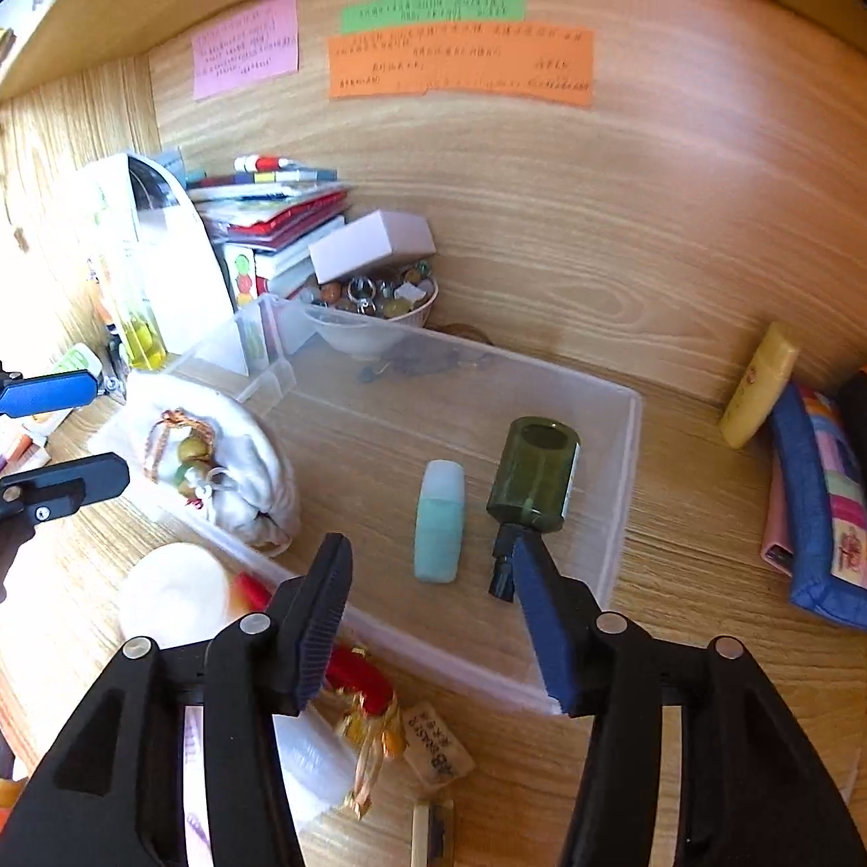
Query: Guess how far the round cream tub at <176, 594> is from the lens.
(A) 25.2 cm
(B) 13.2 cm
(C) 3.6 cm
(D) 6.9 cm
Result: B
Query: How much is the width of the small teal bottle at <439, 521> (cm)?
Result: 2.5 cm
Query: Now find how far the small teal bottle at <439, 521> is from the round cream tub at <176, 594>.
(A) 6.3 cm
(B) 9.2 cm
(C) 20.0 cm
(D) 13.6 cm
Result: D
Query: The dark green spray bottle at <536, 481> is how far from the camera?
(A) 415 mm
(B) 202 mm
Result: B
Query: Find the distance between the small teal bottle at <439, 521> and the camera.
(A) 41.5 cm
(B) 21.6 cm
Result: B
